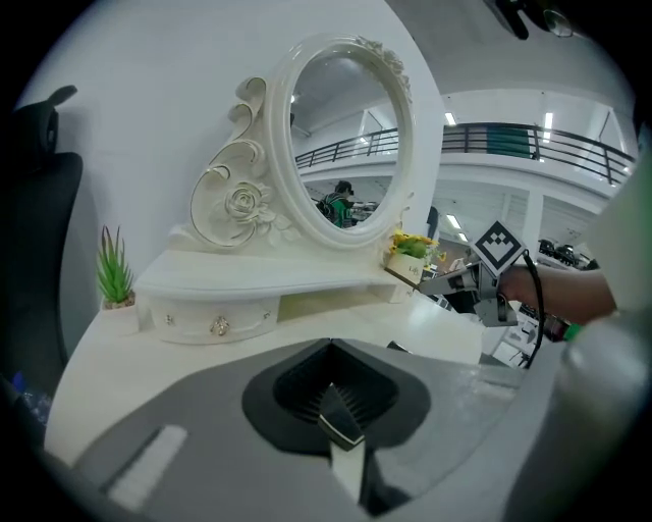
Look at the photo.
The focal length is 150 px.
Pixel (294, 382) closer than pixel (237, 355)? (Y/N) Y
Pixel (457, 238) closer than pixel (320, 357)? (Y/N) N
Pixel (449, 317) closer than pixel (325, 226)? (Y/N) N
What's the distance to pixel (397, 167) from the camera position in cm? 50.2
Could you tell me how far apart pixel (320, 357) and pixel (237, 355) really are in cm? 14.8
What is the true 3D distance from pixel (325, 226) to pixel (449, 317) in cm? 57.6
